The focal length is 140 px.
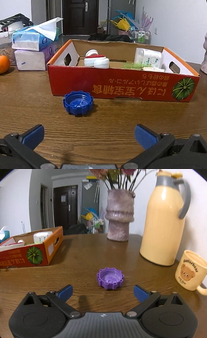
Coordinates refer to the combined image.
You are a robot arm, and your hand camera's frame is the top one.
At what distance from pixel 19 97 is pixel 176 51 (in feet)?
4.53

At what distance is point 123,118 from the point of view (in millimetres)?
250

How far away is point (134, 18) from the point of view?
271.7cm

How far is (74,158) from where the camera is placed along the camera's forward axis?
171mm

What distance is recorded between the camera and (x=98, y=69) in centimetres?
25.8

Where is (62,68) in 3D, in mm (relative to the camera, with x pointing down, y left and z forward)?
(-30, 76, 257)

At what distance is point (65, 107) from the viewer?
9.56 inches

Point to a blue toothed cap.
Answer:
[78,103]

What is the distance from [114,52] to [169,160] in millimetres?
442

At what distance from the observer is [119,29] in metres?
2.64

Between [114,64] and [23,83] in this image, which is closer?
[23,83]

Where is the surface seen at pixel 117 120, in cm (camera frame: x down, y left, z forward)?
(6.3, -2.6, 24.4)

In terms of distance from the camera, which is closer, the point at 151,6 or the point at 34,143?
the point at 34,143

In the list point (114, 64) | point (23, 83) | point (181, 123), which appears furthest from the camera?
point (114, 64)

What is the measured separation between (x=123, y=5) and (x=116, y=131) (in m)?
2.97

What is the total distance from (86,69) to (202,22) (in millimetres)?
1057

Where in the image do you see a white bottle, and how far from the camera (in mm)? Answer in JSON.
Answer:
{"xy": [148, 58], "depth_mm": 402}

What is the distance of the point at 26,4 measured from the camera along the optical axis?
204.4 cm

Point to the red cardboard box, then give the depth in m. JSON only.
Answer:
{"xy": [124, 85], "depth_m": 0.277}

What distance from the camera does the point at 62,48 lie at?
0.35m
